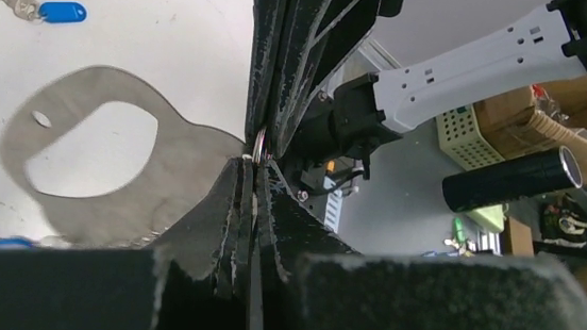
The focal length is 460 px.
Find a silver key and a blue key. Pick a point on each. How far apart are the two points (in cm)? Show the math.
Silver key: at (23, 5), depth ≈ 44.6 cm
Blue key: at (61, 12), depth ≈ 46.4 cm
Difference in the image plane ≈ 2.9 cm
Depth difference = 46.4 − 44.6 = 1.8 cm
Straight-line distance = √(difference in the image plane² + depth difference²) = √(2.9² + 1.8²) = 3.4 cm
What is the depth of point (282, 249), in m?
0.075
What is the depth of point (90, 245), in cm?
40.9
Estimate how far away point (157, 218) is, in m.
0.460
